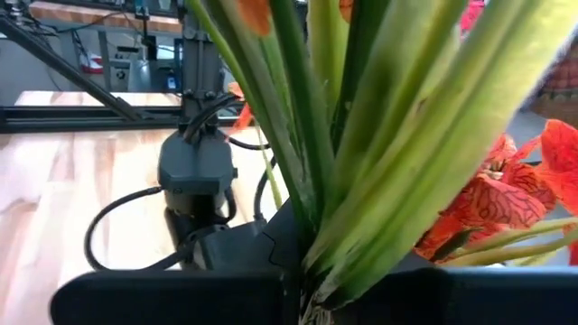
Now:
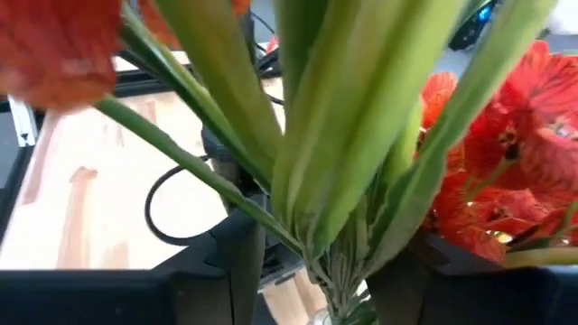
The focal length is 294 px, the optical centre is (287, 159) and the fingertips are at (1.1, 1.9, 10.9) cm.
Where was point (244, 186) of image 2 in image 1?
[197, 220]
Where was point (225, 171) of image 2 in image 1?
[177, 203]
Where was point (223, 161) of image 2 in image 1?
[176, 192]
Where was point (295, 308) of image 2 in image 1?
out of view
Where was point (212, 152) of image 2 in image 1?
[166, 183]
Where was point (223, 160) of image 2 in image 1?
[176, 191]
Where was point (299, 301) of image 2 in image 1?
out of view
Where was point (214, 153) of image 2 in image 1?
[167, 185]
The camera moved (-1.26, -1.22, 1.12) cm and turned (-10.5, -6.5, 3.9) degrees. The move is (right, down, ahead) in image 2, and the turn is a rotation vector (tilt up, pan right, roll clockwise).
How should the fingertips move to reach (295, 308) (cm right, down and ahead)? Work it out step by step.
In image 1: out of view, so can't triangulate
Depth ≈ 32.3 cm
Right of the camera = (x - centre x) × depth / focal length = (295 - 287) × 32.3 / 294 = 0.9 cm
Down from the camera = (y - centre y) × depth / focal length = (308 - 159) × 32.3 / 294 = 16.4 cm
Offset = (right, down, depth) - fingertips = (0.9, 16.4, 32.3) - (1.1, 1.9, 10.9) = (-0.2, 14.5, 21.4) cm
Would the fingertips close on that exact spot? no
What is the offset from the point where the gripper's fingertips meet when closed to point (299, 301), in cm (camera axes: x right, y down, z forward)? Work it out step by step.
In image 1: out of view, so can't triangulate
Depth ≈ 32.8 cm
Right of the camera ≈ 1.3 cm
Down from the camera ≈ 16.0 cm
Offset = (right, down, depth) - fingertips = (1.3, 16.0, 32.8) - (1.1, 1.9, 10.9) = (0.2, 14.1, 21.9) cm
Would the fingertips close on that exact spot? no
